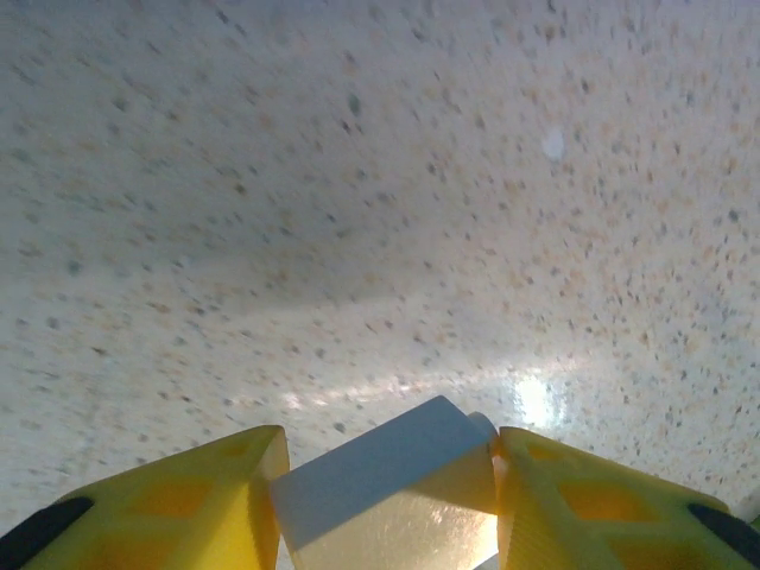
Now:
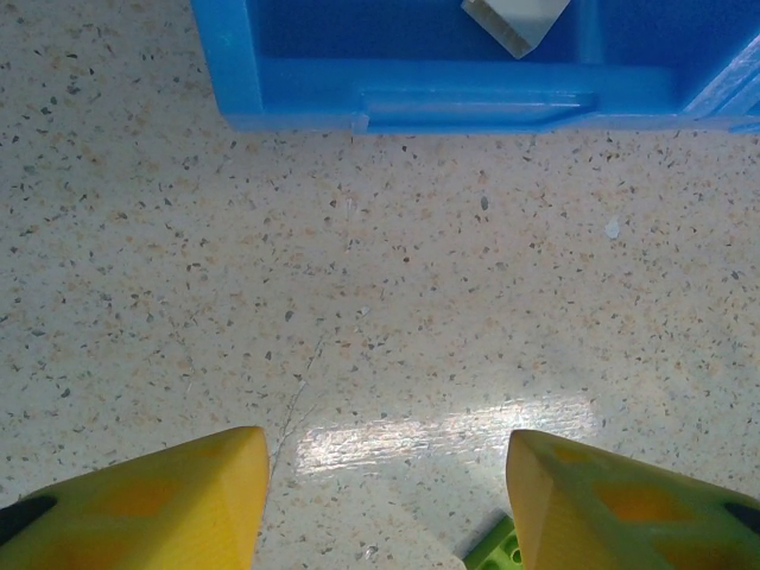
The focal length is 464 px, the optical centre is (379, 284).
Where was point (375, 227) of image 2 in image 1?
[189, 140]
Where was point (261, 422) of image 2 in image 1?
[56, 410]
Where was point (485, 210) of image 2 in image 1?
[356, 116]
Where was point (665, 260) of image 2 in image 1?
[632, 193]
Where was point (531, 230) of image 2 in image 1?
[429, 147]
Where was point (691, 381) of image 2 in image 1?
[662, 360]
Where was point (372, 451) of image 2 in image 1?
hidden
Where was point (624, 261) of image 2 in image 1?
[570, 194]
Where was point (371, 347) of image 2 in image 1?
[200, 313]
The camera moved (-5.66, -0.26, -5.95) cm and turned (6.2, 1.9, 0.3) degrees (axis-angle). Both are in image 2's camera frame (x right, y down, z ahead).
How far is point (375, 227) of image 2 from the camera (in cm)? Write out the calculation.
Same point in image 1: (189, 140)
Lens distortion: small
Corrected for the turn = (189, 140) rotated by (-6.2, -1.9, -0.3) degrees = (176, 193)
Shift in x = 176 - 375 = -199 px
Pixels from centre = 176 - 379 = -203 px
Depth = (focal length * move right - pixels from centre * move ahead) / shift = (464 * (-5.66) - (-203) * (-5.95)) / (-199) = (-2626.24 - 1207.85) / (-199) = -3834.09 / (-199) = 19.3 cm
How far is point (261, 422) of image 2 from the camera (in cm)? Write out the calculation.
Same point in image 1: (56, 410)
Lens distortion: small
Corrected for the turn = (56, 410) rotated by (-6.2, -1.9, -0.3) degrees = (21, 472)
Shift in x = 21 - 261 = -240 px
Pixels from centre = 21 - 379 = -358 px
Depth = (focal length * move right - pixels from centre * move ahead) / shift = (464 * (-5.66) - (-358) * (-5.95)) / (-240) = (-2626.24 - 2130.1) / (-240) = -4756.34 / (-240) = 19.8 cm
